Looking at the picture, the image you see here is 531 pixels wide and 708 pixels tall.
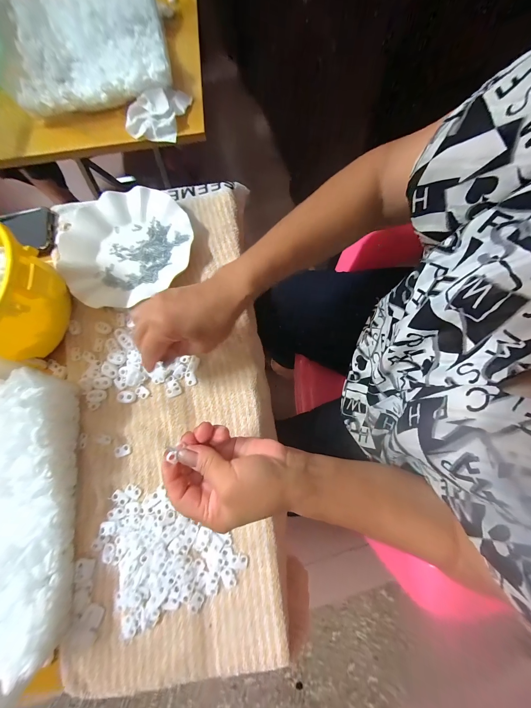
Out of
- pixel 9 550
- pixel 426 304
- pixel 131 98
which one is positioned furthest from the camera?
pixel 131 98

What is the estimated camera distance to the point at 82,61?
0.447 metres

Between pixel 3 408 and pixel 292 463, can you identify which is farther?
pixel 3 408

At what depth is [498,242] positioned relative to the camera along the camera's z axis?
16.7 centimetres

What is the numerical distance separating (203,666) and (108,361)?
0.338 meters

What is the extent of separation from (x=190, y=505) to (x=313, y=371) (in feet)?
1.147

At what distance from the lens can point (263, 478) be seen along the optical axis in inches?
7.75

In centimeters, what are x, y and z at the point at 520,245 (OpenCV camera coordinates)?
(15.8, -6.7, 15.4)

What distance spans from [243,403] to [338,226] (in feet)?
0.731

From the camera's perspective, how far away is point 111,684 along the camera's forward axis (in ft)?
0.817

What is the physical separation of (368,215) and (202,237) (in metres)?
0.226

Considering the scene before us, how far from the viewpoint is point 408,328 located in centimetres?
21.4

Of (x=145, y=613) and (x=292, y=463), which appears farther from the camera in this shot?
(x=145, y=613)

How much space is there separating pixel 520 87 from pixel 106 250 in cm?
44.5

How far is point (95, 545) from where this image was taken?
27.6cm

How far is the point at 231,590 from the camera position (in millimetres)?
262

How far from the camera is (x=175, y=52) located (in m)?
0.494

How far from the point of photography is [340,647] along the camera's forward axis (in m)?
0.648

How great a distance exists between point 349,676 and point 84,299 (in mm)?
1050

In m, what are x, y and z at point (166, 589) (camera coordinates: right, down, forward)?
(-0.104, 0.246, 0.260)

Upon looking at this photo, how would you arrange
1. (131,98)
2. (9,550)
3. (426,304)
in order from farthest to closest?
(131,98) > (9,550) > (426,304)

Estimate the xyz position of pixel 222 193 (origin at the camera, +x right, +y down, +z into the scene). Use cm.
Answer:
(-6.7, -25.0, 38.6)

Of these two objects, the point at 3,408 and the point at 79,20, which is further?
the point at 79,20
